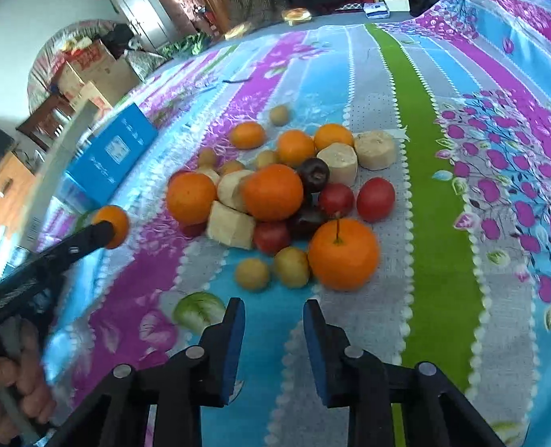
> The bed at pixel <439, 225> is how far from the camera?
14.0 cm
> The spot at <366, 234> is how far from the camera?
12.7 cm
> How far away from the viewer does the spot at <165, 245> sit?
21.1 cm
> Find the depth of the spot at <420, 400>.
4.9 cm
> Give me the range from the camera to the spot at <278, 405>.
10.7 cm
